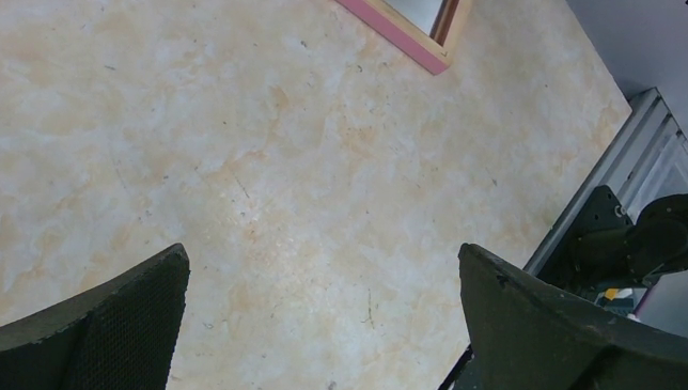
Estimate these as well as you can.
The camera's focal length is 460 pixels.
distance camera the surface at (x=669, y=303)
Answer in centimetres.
Roughly 57.6 cm.

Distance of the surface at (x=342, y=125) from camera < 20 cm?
no

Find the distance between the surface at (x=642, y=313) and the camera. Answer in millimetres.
Its depth is about 545 mm.

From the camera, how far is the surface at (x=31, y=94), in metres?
I'd estimate 0.286 m.

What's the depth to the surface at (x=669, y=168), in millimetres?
It's 642 mm away.

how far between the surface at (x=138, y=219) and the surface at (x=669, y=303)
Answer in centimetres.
Roughly 61.2 cm.

